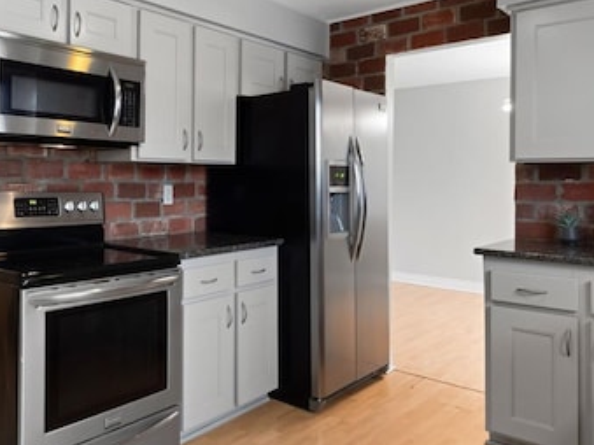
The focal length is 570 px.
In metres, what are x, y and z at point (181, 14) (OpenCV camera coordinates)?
(-0.61, -1.09, 2.85)

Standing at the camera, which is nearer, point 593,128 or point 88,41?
point 88,41

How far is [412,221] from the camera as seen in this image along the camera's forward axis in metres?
6.90

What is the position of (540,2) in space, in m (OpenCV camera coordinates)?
(1.15, -1.07, 2.88)

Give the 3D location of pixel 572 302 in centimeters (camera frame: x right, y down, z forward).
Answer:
(111, 32, 262)

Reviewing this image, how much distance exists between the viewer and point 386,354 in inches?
148

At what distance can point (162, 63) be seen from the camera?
274 centimetres

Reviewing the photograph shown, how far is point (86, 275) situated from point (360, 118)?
6.29 ft

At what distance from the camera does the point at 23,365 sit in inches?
73.0

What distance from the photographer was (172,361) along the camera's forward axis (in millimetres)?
2428

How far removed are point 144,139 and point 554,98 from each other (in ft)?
6.41

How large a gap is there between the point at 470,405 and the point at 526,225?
102cm

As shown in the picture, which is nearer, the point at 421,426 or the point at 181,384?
the point at 181,384

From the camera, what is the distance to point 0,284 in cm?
190

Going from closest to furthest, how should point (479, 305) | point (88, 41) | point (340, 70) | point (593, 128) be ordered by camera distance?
point (88, 41)
point (593, 128)
point (340, 70)
point (479, 305)

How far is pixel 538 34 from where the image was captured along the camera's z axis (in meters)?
2.90

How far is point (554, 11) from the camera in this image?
2857mm

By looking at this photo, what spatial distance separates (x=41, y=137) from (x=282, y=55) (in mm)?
1875

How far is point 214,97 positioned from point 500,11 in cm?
165

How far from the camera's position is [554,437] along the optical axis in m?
2.70

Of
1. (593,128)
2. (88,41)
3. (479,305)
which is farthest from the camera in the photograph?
(479,305)

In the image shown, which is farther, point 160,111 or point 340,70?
point 340,70

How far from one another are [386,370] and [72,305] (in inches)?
92.5
